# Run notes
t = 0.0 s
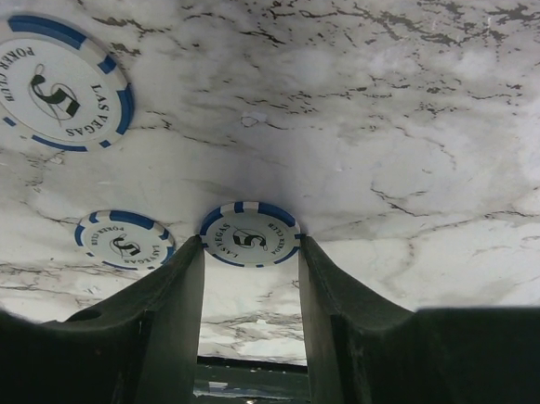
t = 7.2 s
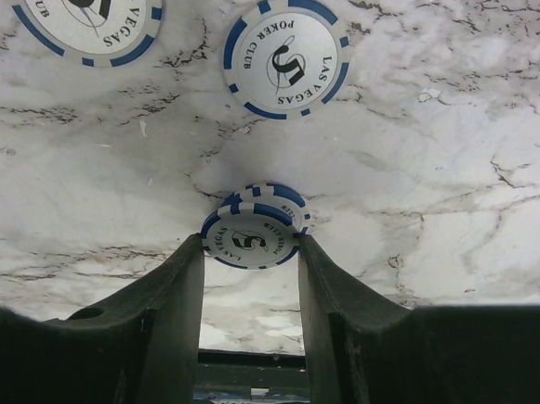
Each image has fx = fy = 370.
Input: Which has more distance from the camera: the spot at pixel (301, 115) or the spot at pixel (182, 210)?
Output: The spot at pixel (182, 210)
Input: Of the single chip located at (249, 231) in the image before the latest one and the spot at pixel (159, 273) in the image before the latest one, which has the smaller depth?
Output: The spot at pixel (159, 273) in the image before the latest one
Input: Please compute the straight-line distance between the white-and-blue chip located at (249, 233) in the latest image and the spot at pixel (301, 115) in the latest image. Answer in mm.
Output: 49 millimetres
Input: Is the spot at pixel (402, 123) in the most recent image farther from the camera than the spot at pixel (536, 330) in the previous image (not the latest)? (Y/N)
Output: Y
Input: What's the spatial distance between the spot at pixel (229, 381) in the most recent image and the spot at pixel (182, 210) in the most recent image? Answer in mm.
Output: 210 millimetres
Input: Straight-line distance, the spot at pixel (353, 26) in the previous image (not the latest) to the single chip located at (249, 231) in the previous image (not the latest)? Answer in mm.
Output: 83 millimetres
